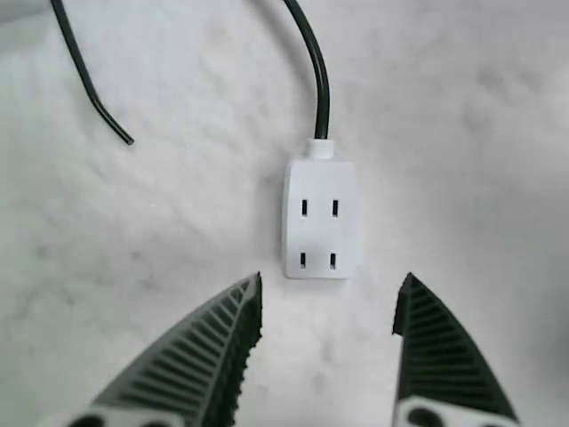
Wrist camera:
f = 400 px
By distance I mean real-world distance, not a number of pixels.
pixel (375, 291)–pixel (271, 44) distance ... 4.6 inches
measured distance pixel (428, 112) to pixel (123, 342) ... 7.0 inches
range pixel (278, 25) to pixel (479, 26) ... 3.0 inches
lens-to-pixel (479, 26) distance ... 6.1 inches
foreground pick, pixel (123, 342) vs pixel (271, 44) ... pixel (271, 44)
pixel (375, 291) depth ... 7.2 inches
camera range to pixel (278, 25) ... 6.3 inches
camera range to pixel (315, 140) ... 6.3 inches
